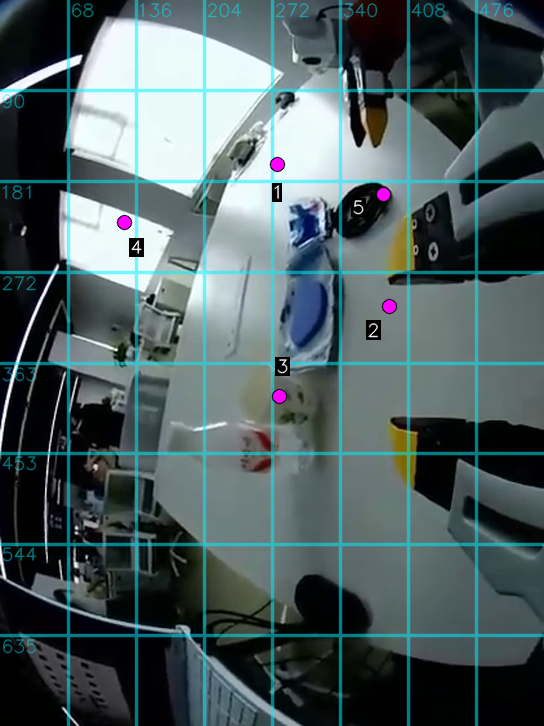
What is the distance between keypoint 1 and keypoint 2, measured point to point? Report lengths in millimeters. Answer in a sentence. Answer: It's about 839mm.
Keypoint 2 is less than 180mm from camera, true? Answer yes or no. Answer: No
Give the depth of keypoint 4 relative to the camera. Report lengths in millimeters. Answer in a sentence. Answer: Its depth is about 2911mm.
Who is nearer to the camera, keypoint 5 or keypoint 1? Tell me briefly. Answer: Keypoint 5, by the look of it.
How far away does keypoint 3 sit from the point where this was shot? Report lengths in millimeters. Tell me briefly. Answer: Roughly 300mm from the viewpoint.
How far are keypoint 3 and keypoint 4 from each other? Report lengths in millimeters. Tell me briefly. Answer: Best guess: 3797mm.
